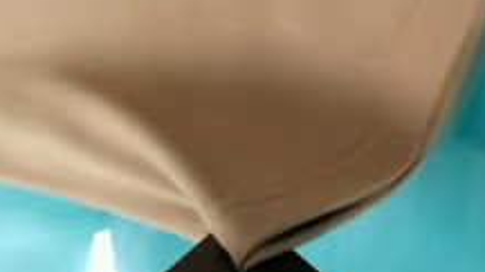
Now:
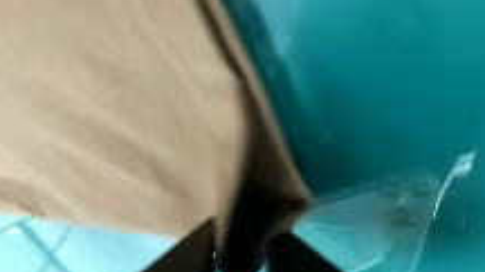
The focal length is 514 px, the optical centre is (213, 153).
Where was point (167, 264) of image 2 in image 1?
on the gripper
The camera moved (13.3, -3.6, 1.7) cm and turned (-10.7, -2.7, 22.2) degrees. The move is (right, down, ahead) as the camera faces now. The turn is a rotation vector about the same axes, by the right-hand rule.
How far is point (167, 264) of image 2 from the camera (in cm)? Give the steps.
Same point in image 1: it moves with the camera, so can't triangulate
Estimated depth ~ 12.9 cm
